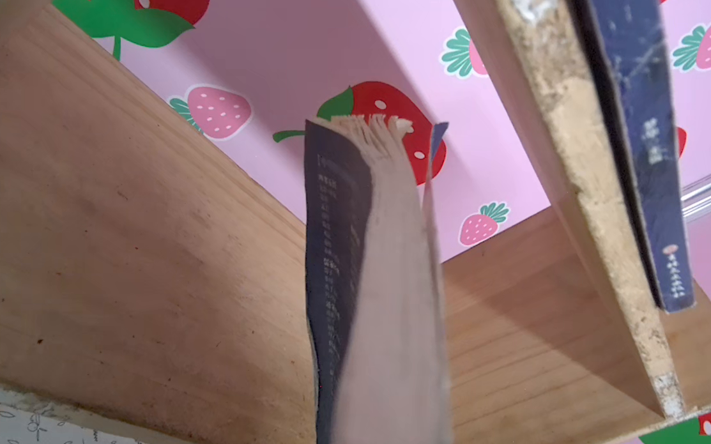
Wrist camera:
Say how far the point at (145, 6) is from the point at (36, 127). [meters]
Just about 0.253 m.
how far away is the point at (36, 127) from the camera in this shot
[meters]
Approximately 0.220 m.
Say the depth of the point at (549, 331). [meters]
0.349 m, roughly.
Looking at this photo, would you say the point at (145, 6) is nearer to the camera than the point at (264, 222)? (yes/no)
No
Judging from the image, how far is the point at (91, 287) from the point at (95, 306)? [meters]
Straight line: 0.008 m.
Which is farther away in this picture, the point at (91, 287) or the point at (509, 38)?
The point at (91, 287) is more distant.
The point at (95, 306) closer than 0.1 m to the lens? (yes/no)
No
